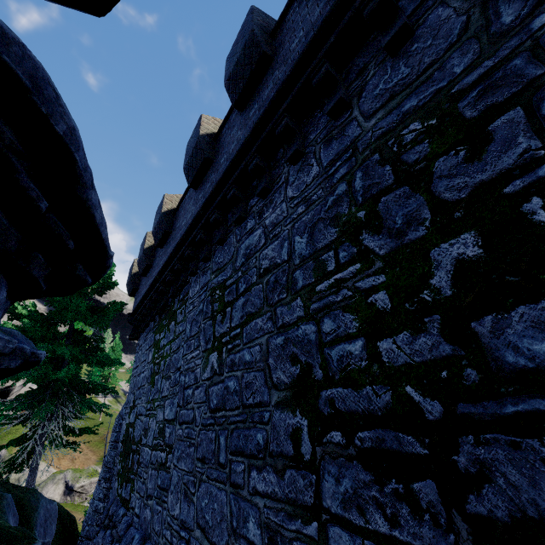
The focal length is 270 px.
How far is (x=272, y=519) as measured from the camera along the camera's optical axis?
11.0 feet

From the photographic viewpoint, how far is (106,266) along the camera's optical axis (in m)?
6.78

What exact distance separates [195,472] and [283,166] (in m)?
6.19

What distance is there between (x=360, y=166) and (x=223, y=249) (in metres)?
4.21

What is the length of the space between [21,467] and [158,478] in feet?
40.0

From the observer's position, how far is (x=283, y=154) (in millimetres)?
5383

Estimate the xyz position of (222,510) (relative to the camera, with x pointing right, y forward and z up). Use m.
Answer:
(-0.78, 4.26, -3.72)

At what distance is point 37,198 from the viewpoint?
13.5 feet

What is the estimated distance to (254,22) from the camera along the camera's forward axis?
577 cm

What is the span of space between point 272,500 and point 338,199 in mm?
3961

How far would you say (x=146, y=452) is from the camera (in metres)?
8.28

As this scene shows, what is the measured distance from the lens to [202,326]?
688 cm

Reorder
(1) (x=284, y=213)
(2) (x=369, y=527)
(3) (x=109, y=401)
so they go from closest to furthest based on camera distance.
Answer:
(2) (x=369, y=527)
(1) (x=284, y=213)
(3) (x=109, y=401)

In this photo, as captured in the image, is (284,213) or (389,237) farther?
(284,213)

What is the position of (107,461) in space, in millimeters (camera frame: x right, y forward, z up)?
(-7450, 12320, -8566)

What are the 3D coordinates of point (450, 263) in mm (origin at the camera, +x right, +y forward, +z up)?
(1517, 2316, 76)

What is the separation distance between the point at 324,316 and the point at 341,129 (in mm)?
2733

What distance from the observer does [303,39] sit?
4645mm

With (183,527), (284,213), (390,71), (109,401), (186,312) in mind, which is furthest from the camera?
(109,401)

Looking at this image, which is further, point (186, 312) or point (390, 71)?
point (186, 312)

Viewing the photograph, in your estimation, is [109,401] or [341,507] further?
[109,401]

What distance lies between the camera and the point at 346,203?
3.56m

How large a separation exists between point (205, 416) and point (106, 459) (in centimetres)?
1080
